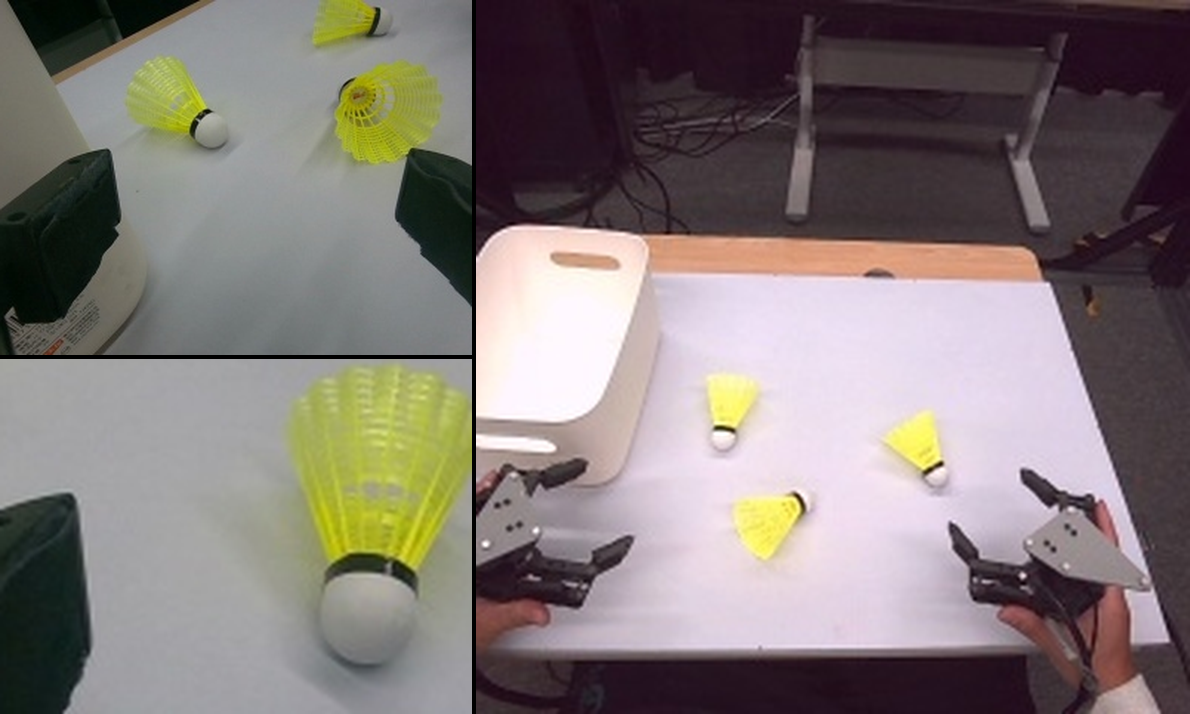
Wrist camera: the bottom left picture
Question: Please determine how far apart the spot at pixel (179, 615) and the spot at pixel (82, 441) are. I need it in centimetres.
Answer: Roughly 8.6 centimetres in a straight line.

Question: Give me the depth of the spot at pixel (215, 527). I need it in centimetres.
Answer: Its depth is about 23.6 centimetres.

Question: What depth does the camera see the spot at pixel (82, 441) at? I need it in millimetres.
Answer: It's roughly 260 millimetres from the lens.

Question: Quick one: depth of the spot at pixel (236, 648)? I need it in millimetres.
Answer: It's 199 millimetres away.

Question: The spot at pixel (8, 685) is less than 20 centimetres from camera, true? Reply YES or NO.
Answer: YES.

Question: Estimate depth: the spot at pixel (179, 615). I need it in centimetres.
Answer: The depth is 20.6 centimetres.

